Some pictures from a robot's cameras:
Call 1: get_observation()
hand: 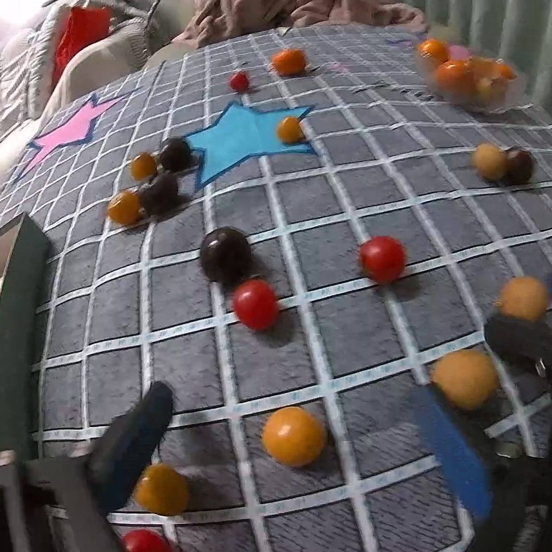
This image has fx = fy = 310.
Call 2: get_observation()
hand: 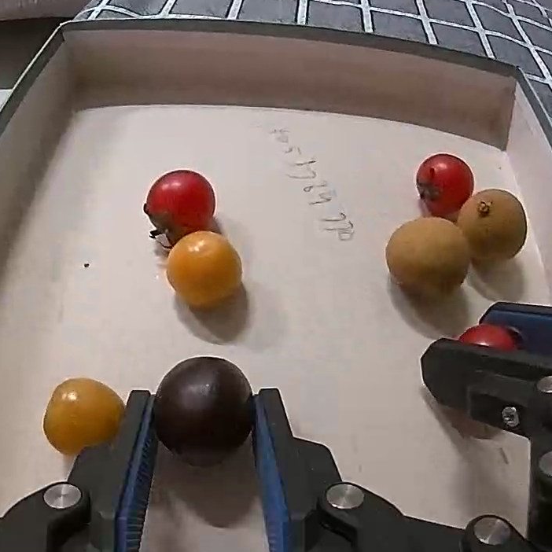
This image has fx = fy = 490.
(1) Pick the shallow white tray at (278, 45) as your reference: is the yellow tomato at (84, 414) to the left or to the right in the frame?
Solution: left
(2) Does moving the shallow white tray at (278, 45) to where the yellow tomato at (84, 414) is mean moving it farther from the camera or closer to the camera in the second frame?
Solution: closer
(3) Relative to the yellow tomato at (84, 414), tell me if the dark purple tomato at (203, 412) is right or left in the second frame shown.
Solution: right
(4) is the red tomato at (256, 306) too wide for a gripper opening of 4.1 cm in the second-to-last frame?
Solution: nope
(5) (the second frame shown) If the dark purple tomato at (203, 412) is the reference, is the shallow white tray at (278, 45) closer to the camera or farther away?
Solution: farther
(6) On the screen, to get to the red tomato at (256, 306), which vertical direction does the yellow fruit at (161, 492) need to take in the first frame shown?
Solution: up
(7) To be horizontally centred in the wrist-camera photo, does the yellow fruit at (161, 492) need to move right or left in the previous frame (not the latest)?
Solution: right
